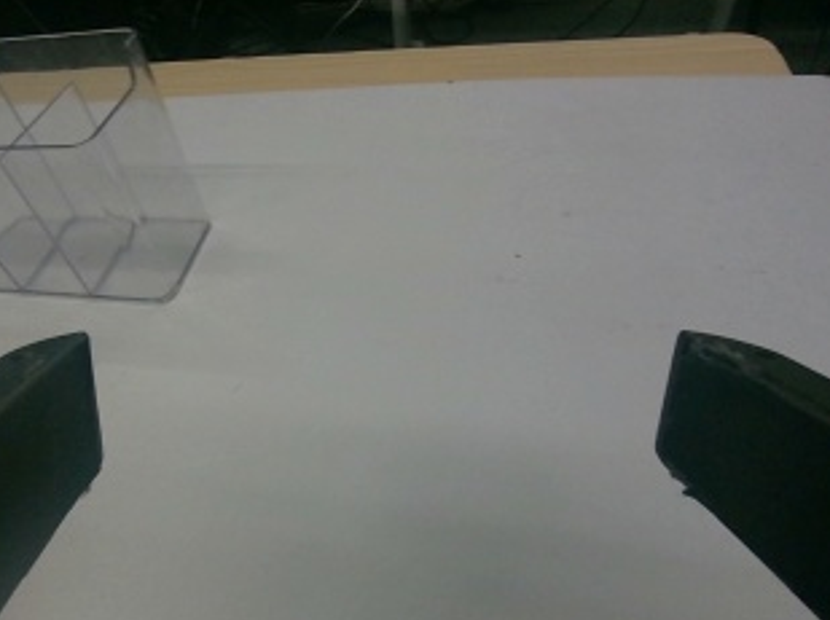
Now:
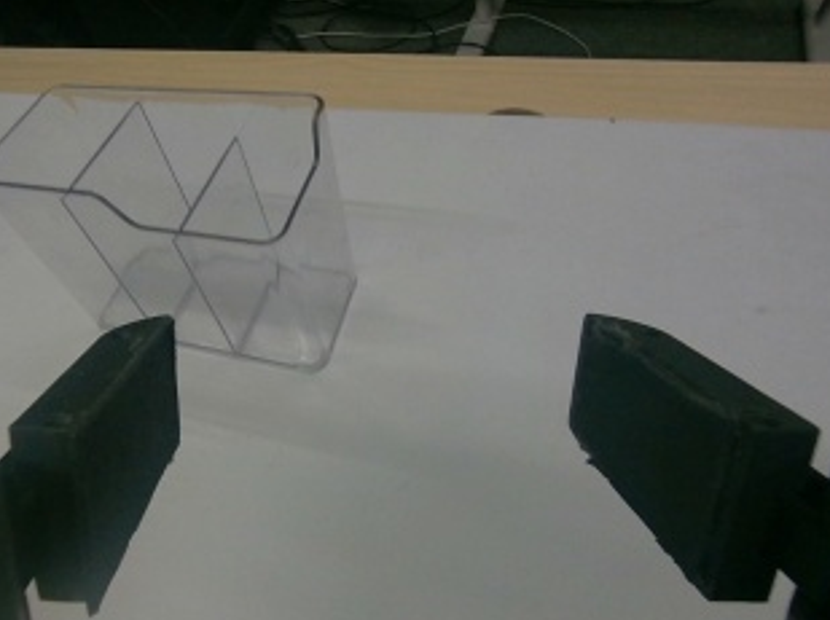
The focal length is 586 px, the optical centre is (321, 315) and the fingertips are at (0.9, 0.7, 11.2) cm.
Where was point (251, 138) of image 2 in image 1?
[87, 81]
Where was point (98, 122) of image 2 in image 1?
out of view
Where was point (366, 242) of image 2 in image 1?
[224, 196]
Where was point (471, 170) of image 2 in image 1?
[323, 130]
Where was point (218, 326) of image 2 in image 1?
[76, 276]
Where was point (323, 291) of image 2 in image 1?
[176, 236]
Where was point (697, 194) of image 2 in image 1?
[517, 131]
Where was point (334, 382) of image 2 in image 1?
[183, 310]
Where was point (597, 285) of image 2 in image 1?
[424, 210]
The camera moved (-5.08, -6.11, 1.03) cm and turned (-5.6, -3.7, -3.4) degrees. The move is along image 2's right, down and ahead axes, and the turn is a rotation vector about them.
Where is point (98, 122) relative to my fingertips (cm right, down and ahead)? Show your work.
Same point in image 1: out of view, so can't triangulate
Depth ~ 24.8 cm
Right of the camera = (x - centre x) * depth / focal length = (98 - 321) * 24.8 / 586 = -9.4 cm
Down from the camera = (y - centre y) * depth / focal length = (122 - 315) * 24.8 / 586 = -8.2 cm
From the fingertips = (right, down, depth) - fingertips = (-9.4, -8.2, 24.8) - (0.9, 0.7, 11.2) = (-10.3, -8.9, 13.6) cm
Between the fingers? no
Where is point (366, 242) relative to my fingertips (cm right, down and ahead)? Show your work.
Same point in image 1: (224, 196)
Lens distortion: small
Without the rotation = (224, 196) rotated by (5.6, 3.7, 3.4) degrees = (270, 132)
Shift in y = 132 - 242 = -110 px
Pixels from centre = 132 - 315 = -183 px
Depth = (focal length * move down - pixels from centre * move ahead) / shift = (586 * (-6.11) - (-183) * 1.03) / (-110) = (-3580.46 - (-188.49)) / (-110) = -3391.97 / (-110) = 30.8 cm
Right of the camera = (x - centre x) * depth / focal length = (366 - 321) * 30.8 / 586 = 2.4 cm
Down from the camera = (y - centre y) * depth / focal length = (242 - 315) * 30.8 / 586 = -3.8 cm
From the fingertips = (right, down, depth) - fingertips = (2.4, -3.8, 30.8) - (0.9, 0.7, 11.2) = (1.5, -4.5, 19.6) cm
Between the fingers? no
